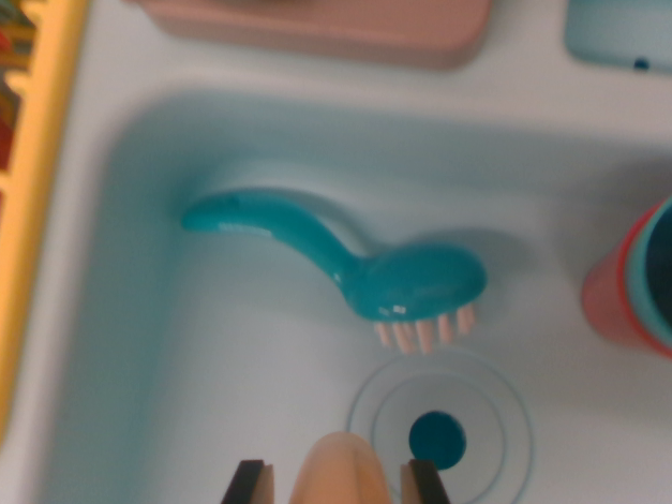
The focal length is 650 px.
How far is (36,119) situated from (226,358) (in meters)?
0.10

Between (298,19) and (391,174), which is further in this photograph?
(391,174)

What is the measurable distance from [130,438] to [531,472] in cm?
12.4

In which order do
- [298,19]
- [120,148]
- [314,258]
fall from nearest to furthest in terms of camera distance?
1. [298,19]
2. [120,148]
3. [314,258]

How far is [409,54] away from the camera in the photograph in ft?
0.49

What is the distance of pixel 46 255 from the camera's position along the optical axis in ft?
0.53

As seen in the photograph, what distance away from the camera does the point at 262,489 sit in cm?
13.3

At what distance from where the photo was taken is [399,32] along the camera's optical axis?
148mm

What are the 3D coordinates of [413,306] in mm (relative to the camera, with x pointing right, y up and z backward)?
(21, -15, -180)

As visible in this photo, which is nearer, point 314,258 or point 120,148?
point 120,148

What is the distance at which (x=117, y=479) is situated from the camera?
0.20 m

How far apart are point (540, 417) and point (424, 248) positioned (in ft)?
0.21

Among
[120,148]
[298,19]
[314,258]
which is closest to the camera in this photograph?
[298,19]

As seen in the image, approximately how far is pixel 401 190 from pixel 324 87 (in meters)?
0.06

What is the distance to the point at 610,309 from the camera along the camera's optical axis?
171mm

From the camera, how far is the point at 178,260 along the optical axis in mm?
213

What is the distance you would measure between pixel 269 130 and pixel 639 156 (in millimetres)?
98

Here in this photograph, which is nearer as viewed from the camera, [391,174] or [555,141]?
[555,141]

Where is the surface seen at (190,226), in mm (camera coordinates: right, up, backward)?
(-45, 8, -203)

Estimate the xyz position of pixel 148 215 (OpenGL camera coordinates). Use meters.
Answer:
(-0.055, 0.011, -0.193)

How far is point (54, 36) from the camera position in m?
0.16

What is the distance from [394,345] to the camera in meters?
0.20
